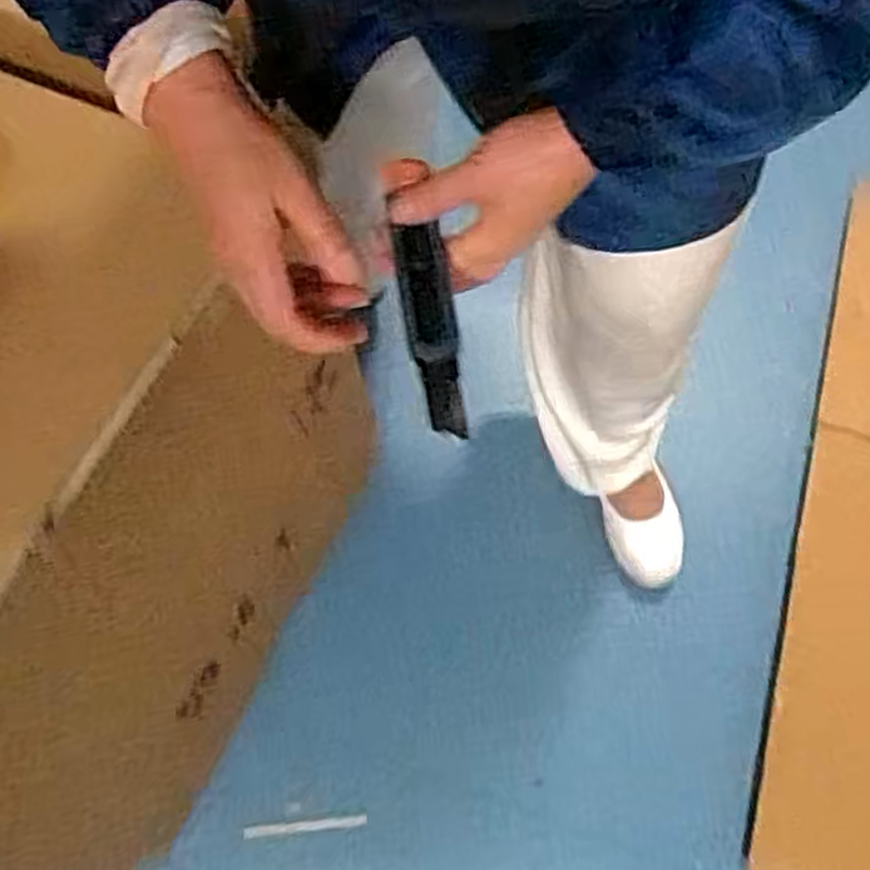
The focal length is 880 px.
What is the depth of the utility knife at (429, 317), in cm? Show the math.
Opposite edges: (413, 223), (450, 437)
Real size across the line of sight: about 10.8 cm
Size in pixels = sqrt((450 - 413)^2 + (437 - 223)^2) = 217 px
Distance = focal length * real size / size in pixels = 880 * 10.8 / 217 = 43.8 cm
